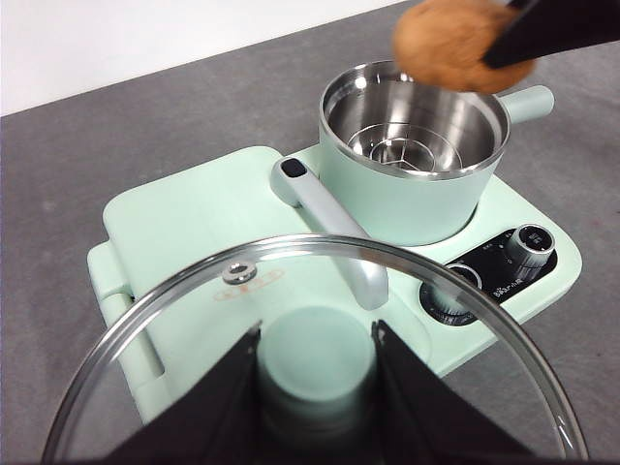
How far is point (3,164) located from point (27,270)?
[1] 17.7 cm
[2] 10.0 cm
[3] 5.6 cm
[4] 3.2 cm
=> 1
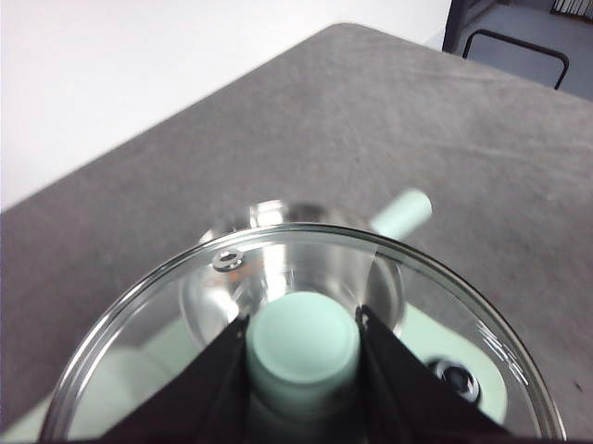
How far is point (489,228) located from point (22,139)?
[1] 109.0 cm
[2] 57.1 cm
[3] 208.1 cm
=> 2
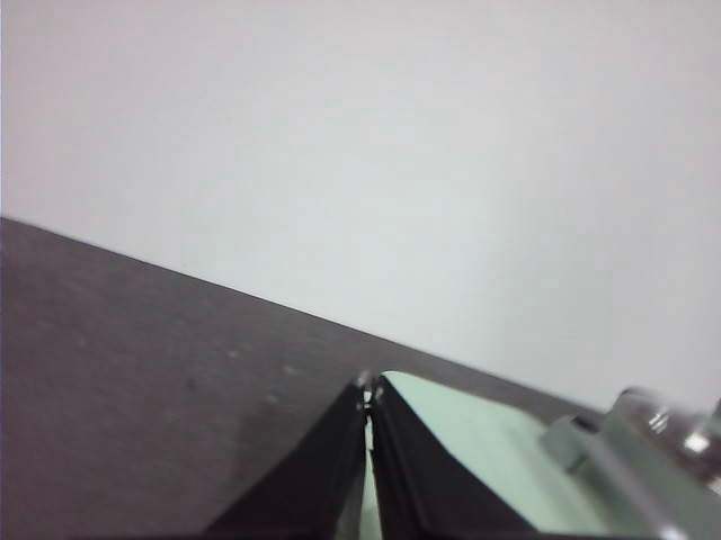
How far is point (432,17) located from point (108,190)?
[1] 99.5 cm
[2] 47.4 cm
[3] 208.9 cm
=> 2
